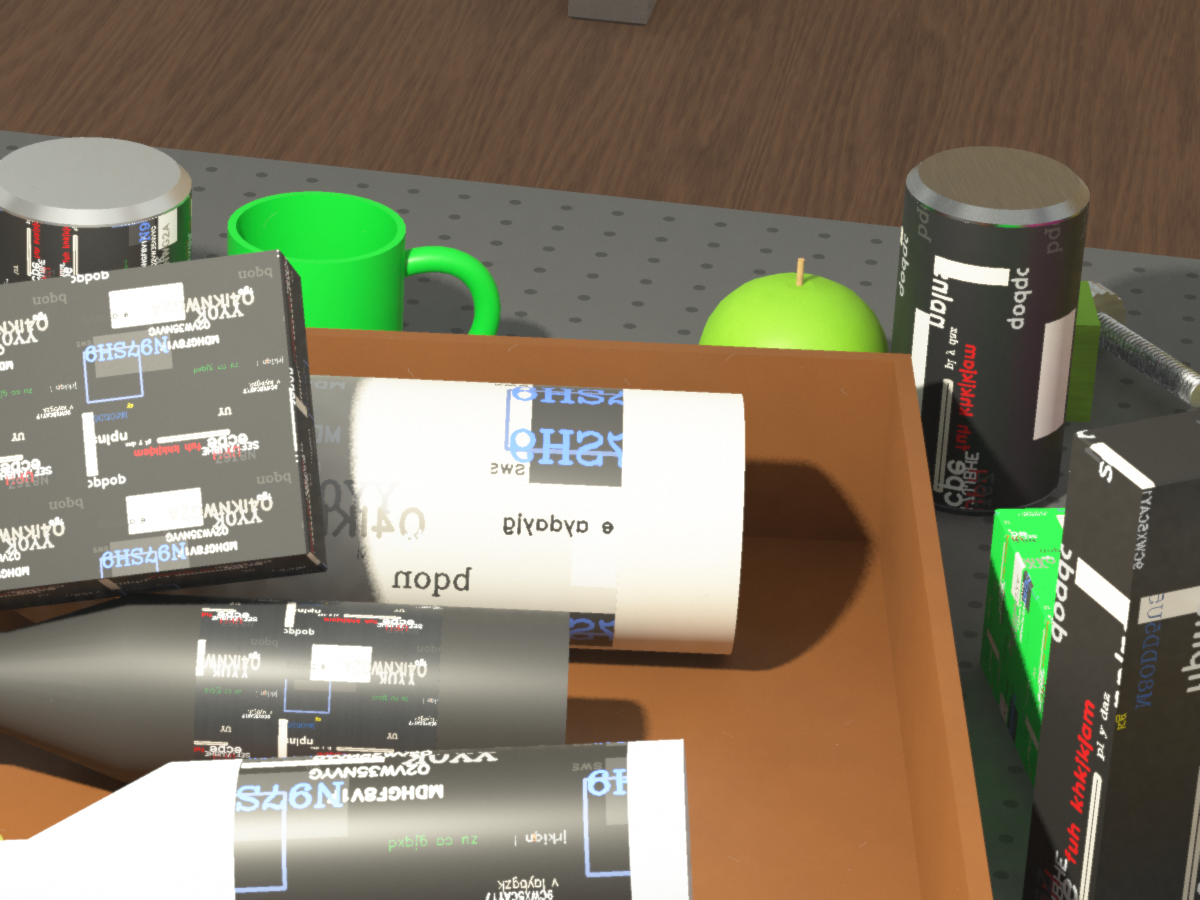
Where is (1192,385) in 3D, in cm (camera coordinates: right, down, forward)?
(22.6, -2.5, 160.3)

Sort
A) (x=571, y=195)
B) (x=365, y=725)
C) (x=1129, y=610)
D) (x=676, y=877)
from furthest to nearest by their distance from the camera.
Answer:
(x=571, y=195), (x=365, y=725), (x=1129, y=610), (x=676, y=877)

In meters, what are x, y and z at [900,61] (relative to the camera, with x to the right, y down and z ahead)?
(0.267, -0.345, 3.738)

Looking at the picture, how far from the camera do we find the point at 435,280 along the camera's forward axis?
1699mm

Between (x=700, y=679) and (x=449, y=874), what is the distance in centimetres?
29.9

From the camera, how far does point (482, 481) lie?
4.516ft

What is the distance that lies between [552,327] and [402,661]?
1.242 ft

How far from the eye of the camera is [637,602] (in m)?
1.385

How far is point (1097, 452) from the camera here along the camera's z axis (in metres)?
1.211

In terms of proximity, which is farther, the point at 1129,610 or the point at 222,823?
the point at 1129,610

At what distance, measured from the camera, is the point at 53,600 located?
1.331 meters

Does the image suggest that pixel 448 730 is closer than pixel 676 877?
No

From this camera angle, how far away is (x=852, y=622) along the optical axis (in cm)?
145.5

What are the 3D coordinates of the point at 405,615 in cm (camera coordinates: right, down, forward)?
(-6.1, 5.2, 132.0)

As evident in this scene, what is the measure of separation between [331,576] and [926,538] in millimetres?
195

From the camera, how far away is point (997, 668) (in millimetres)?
1413

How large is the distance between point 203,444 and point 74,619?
7.1 centimetres

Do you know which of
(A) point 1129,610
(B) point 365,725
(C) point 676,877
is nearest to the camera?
(C) point 676,877

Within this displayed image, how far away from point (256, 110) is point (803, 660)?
2.194 meters

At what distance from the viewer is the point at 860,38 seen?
3.784 metres

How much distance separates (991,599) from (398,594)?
7.93 inches

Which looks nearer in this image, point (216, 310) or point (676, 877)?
point (676, 877)

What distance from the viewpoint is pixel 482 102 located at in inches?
141.91
